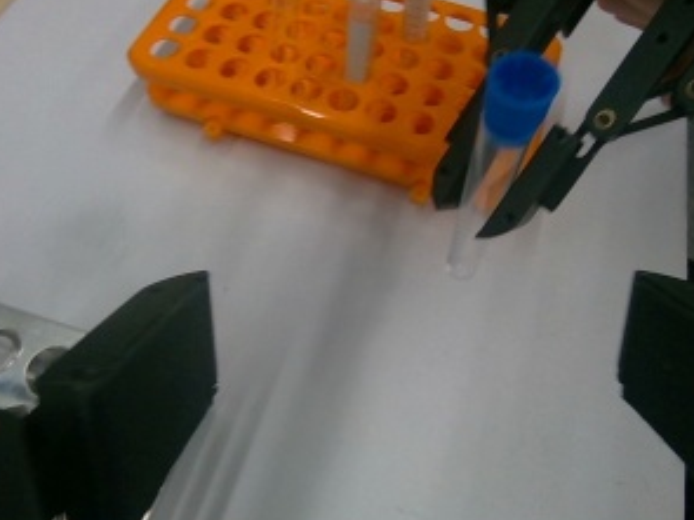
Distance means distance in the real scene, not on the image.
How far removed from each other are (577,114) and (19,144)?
1.213 ft

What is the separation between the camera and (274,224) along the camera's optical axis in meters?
0.308

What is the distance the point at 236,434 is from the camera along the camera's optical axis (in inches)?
10.06

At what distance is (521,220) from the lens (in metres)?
0.157

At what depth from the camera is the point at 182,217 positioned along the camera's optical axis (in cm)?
31.0

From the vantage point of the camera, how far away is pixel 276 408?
261 mm

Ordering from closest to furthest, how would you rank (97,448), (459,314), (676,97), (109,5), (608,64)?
(97,448) < (676,97) < (459,314) < (608,64) < (109,5)

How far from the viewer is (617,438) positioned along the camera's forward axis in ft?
0.833

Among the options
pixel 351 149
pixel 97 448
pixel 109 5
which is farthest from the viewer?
pixel 109 5

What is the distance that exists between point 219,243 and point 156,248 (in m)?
0.036

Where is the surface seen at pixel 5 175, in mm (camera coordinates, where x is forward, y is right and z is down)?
(324, -210, -52)

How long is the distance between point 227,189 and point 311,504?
0.186 m

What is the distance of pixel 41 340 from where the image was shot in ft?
0.659

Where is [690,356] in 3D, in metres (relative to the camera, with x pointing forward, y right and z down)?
(0.074, 0.052, 0.015)

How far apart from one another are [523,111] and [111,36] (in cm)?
36.1

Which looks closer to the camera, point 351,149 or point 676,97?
point 676,97

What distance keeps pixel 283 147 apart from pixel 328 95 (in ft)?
0.151

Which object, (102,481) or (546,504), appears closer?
(102,481)

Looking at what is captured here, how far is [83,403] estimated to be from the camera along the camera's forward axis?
6.3 cm

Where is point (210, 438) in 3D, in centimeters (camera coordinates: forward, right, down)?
(25.5, -6.7, 8.8)

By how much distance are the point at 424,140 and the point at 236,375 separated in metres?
0.160

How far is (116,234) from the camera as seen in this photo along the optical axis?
30.6 centimetres

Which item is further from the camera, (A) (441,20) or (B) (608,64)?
(B) (608,64)
